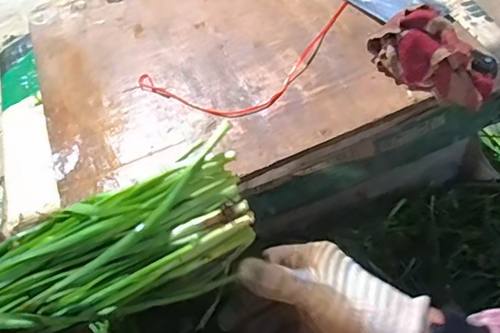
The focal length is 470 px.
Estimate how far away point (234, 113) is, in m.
0.594
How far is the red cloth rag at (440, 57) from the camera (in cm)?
54.8
